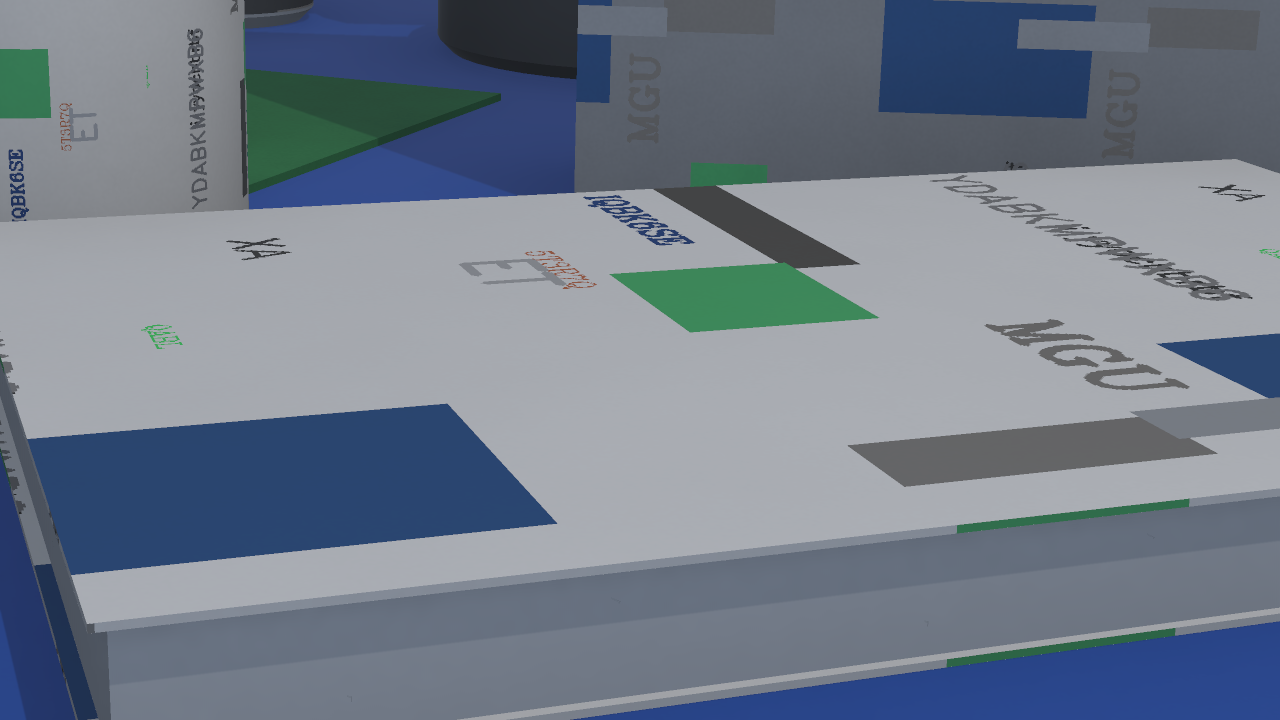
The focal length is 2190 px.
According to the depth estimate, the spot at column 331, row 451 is 25.5 cm from the camera.
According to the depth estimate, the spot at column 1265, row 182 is 42.0 cm from the camera.
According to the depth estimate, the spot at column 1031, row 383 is 28.9 cm from the camera.
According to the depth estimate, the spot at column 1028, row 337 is 31.1 cm from the camera.
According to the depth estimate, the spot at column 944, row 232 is 37.2 cm from the camera.
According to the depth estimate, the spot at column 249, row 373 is 28.3 cm from the camera.
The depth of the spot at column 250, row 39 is 66.7 cm.
